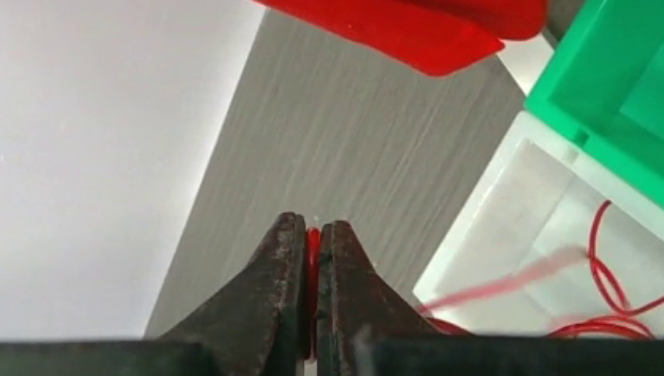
What distance separates the point at <40, 54> from the camera?
Answer: 53.2 cm
I need the actual distance from the point at <511, 256> to the point at <561, 306>, not the on-screen one.
Answer: 4.0 cm
Depth estimate for the point at <335, 214>, please.
Answer: 54.5 cm
